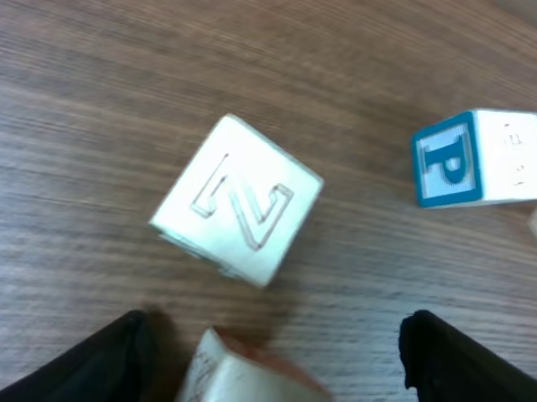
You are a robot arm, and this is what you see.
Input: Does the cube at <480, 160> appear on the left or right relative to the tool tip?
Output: Right for the cube at <480, 160>.
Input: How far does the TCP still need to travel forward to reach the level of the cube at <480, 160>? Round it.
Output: Roughly 4 centimeters ahead of the tips.
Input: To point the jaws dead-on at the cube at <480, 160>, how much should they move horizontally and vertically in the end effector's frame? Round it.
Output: Shift 6 centimeters to the right and 3 centimeters up.
